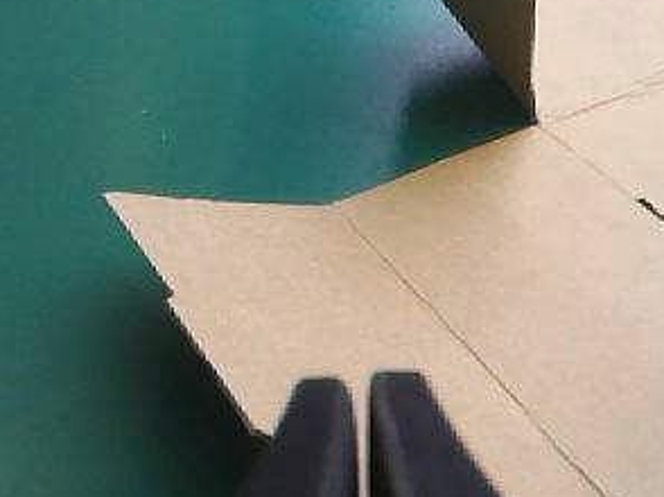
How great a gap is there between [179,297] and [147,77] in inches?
7.18

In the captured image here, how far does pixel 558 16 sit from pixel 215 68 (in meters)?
0.17

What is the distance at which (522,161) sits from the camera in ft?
1.46

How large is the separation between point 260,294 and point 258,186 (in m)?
0.09

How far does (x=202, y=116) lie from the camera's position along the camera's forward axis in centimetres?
46.8

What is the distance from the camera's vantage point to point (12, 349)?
0.37 m

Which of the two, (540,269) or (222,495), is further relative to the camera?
(540,269)

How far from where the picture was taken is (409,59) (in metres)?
0.50

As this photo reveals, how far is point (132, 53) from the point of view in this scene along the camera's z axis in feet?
1.65

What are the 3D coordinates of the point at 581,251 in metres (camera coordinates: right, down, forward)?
(0.090, 0.001, 0.404)

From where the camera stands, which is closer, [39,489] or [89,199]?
[39,489]

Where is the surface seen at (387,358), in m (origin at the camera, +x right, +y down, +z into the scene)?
(0.018, 0.035, 0.359)

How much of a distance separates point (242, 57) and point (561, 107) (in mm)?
144

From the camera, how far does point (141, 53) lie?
0.50m

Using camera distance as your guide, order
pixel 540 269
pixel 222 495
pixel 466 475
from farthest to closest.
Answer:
pixel 540 269
pixel 222 495
pixel 466 475

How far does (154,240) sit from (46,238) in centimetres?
7.3

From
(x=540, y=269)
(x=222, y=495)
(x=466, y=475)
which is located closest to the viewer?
(x=466, y=475)

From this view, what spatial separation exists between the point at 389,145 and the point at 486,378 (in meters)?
0.13

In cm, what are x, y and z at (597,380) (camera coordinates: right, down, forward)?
(8.4, 4.2, 35.9)

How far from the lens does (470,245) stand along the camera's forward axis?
40.7cm

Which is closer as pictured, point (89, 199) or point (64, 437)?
point (64, 437)

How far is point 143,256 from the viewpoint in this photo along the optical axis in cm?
40.4

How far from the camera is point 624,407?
351mm
